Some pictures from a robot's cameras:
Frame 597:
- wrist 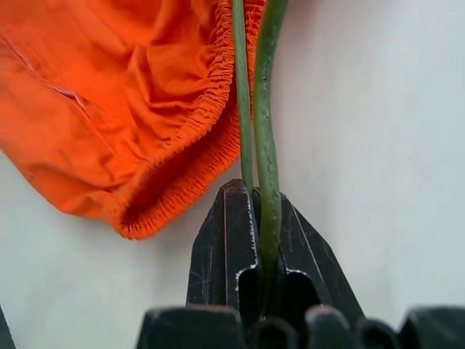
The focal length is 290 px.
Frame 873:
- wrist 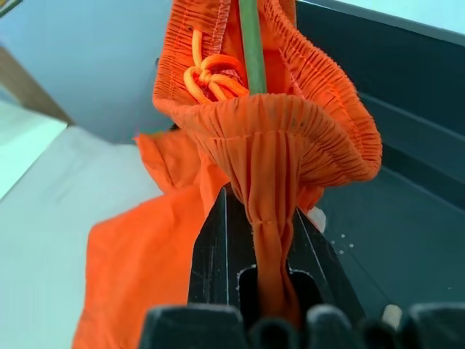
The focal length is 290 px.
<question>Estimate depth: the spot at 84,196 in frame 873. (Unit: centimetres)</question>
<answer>38.2 cm</answer>
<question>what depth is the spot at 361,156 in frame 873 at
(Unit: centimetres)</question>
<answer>8.3 cm</answer>
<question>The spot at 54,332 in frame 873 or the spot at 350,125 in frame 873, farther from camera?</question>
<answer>The spot at 54,332 in frame 873</answer>
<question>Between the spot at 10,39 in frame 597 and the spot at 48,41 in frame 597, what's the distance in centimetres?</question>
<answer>2.0 cm</answer>
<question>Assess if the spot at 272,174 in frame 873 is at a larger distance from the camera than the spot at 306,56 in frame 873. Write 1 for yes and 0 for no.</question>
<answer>0</answer>
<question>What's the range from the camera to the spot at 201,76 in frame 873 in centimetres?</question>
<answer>11.8 cm</answer>
